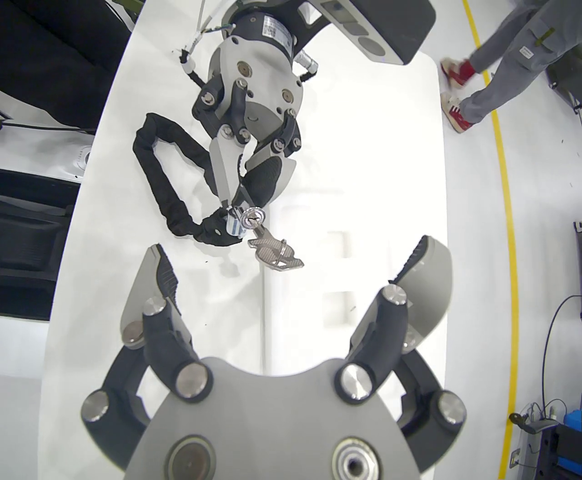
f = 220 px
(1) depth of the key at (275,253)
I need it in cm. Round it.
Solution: 13 cm
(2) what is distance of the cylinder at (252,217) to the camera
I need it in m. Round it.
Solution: 0.15 m
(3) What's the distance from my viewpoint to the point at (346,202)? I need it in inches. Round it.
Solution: 12 in
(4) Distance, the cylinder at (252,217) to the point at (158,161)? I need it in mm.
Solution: 218 mm
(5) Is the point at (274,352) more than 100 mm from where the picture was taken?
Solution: Yep
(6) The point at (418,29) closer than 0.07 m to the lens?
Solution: Nope
